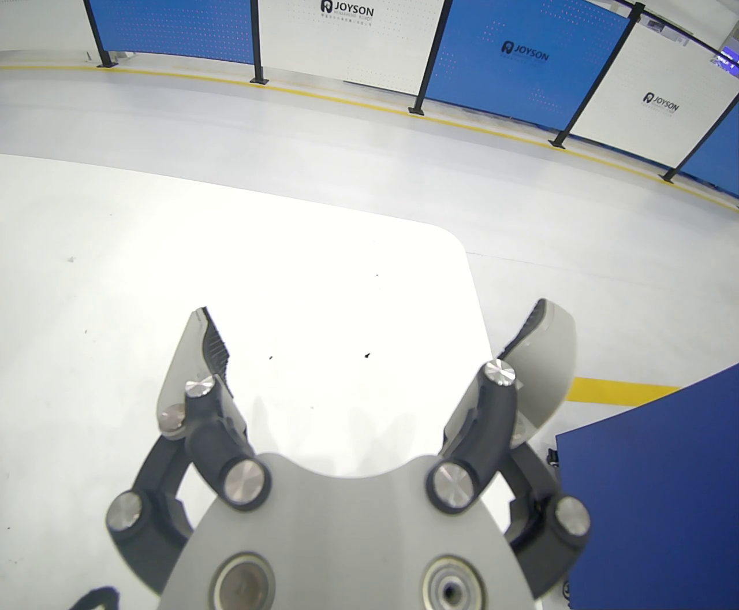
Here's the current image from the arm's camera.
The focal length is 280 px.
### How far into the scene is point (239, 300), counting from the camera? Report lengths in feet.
Approximately 1.0 feet.

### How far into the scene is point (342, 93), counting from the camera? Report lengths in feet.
Approximately 7.8 feet.

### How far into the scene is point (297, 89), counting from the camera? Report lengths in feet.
Approximately 7.4 feet.

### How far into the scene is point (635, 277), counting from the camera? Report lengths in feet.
Approximately 5.0 feet.

